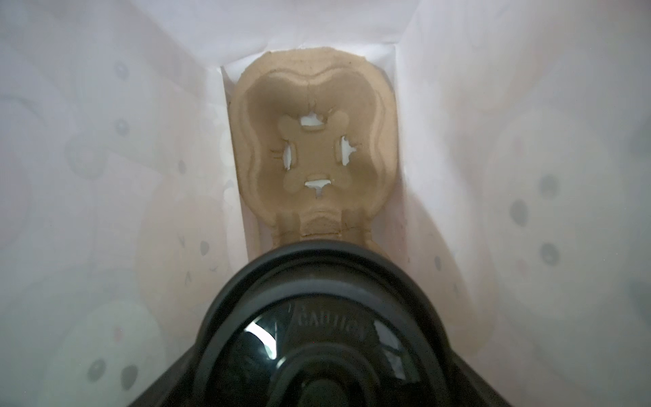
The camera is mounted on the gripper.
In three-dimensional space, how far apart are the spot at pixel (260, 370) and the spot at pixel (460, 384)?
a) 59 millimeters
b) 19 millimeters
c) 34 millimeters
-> a)
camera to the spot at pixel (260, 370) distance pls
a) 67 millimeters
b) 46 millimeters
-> a)
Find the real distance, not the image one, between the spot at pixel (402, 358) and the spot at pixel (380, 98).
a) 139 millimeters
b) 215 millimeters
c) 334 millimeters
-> a)
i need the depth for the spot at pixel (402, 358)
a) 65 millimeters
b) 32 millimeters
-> a)
